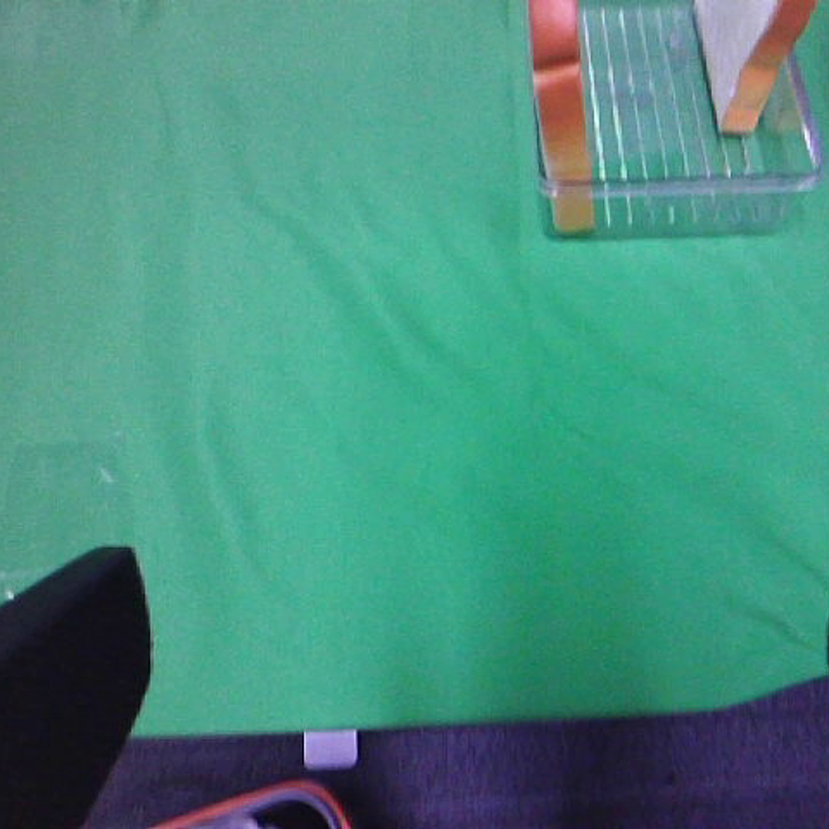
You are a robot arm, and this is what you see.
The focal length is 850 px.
What's the approach-axis offset to the bread at column 746, row 35 from the fingertips?
Answer:
347 mm.
Move the end effector until it points at the bread at column 746, row 35 — how far in each direction, sideways and vertical?
Answer:
Right 131 mm; up 79 mm.
